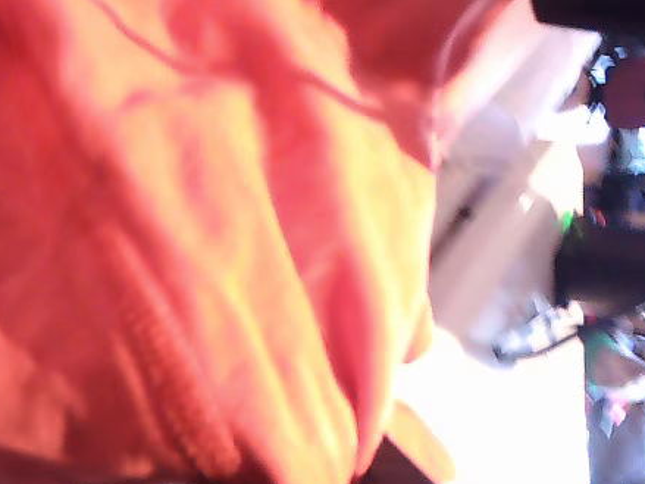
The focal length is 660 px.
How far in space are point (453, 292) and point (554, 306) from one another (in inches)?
6.94

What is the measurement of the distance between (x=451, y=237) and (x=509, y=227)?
0.054 metres

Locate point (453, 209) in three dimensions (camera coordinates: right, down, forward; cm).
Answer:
(6.9, -1.7, 35.8)

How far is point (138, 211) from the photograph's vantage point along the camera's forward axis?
9.3 centimetres

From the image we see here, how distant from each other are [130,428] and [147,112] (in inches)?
1.88

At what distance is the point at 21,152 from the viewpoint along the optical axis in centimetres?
9.6

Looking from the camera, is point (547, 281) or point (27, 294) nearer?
point (27, 294)

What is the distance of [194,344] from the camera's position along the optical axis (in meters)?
0.085

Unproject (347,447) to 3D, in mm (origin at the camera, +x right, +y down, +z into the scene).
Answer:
(4, 29, 91)

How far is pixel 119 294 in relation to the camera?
0.087 m

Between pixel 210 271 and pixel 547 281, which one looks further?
pixel 547 281

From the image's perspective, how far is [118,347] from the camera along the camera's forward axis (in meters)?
0.086

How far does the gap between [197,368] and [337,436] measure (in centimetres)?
2.2

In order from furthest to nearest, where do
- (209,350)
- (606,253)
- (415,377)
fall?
1. (606,253)
2. (415,377)
3. (209,350)

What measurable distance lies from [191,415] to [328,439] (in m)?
0.019

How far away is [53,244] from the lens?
0.304 ft

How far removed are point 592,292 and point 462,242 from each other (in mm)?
152

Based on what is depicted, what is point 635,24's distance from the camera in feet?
0.542

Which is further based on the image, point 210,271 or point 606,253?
point 606,253

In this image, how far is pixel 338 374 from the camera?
0.095 m

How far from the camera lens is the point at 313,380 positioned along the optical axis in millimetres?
90

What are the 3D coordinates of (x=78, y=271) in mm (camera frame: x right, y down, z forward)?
(-33, 4, 90)

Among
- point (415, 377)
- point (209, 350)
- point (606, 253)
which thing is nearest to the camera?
point (209, 350)
